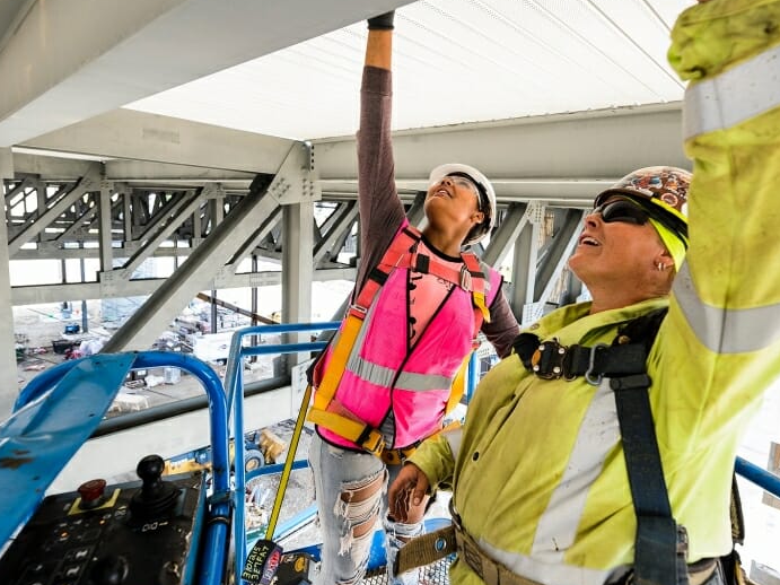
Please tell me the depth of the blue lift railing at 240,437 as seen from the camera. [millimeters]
About 1842 mm.
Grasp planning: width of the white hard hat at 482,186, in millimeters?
Something like 239 mm.
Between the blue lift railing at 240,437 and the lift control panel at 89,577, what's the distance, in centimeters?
98.8 cm
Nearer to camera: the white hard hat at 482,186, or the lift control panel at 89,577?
The lift control panel, it seems.
